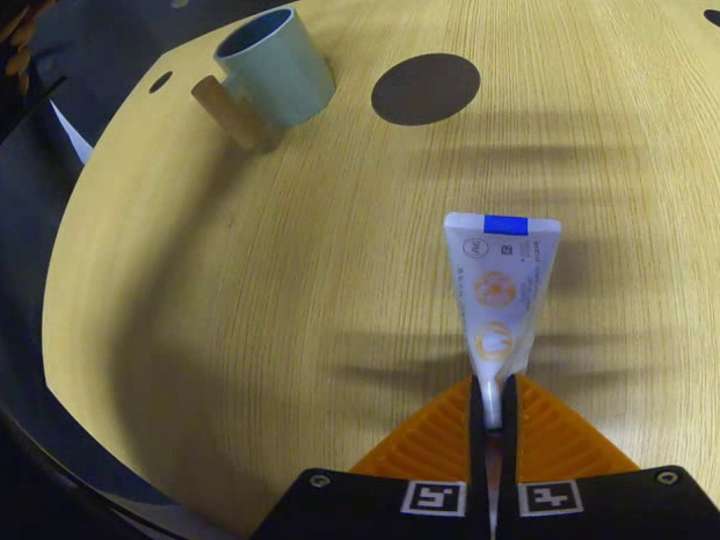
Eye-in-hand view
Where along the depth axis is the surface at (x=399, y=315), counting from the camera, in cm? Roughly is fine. 23 centimeters.
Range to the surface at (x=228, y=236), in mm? 313 millimeters.
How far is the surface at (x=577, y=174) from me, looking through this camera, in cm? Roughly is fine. 20 centimeters.
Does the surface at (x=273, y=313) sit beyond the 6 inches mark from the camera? Yes.
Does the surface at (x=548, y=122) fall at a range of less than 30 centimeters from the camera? Yes.
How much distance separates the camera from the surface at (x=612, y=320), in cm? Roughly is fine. 17 centimeters.
